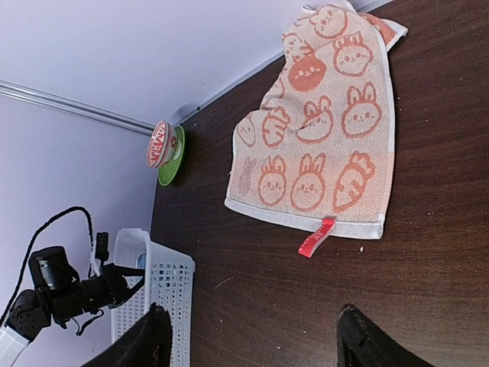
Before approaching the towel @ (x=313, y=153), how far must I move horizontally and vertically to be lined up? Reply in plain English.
Just 73 mm right and 0 mm up.
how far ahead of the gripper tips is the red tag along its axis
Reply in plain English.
About 134 mm, forward only.
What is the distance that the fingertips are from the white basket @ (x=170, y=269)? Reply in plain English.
Approximately 345 mm.
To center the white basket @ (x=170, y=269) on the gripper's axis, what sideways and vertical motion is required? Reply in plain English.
Go 131 mm left and 205 mm down.
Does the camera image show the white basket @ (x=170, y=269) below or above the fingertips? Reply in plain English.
In the camera image, the white basket @ (x=170, y=269) is above the fingertips.
